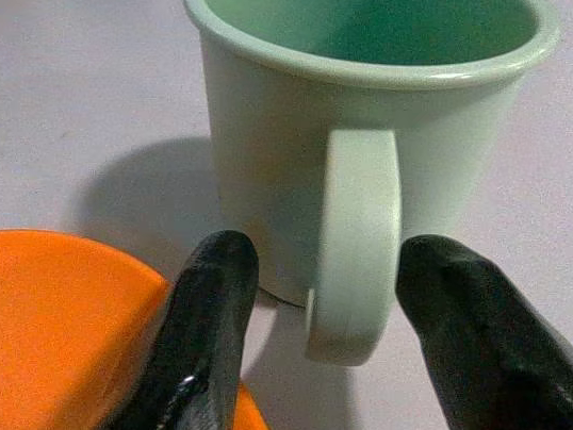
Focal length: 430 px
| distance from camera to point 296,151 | 9 centimetres |
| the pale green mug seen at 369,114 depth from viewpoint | 8 centimetres |
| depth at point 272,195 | 11 centimetres |
